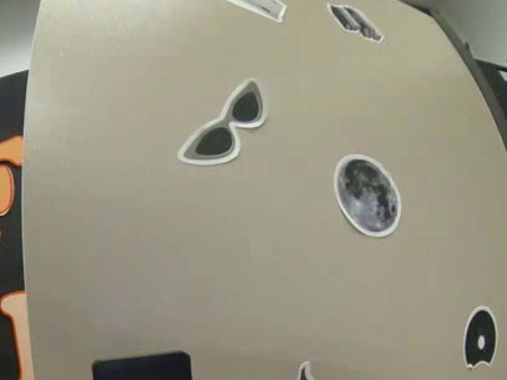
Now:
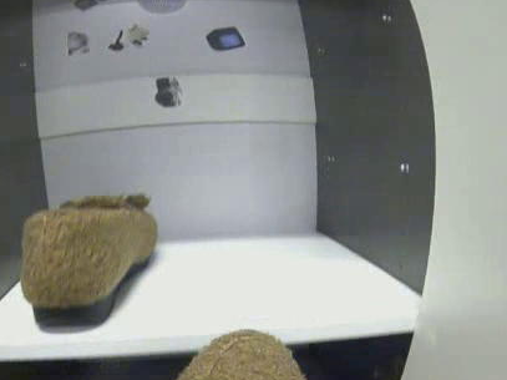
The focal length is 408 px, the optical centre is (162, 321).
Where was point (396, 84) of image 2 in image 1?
hidden
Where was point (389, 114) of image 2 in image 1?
hidden
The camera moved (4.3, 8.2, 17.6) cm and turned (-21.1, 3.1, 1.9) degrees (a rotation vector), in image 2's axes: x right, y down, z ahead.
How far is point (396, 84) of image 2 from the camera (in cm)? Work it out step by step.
Same point in image 1: hidden, so can't triangulate
Estimated depth ≈ 22.2 cm
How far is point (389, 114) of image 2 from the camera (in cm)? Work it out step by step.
Same point in image 1: hidden, so can't triangulate
Estimated depth ≈ 25.0 cm
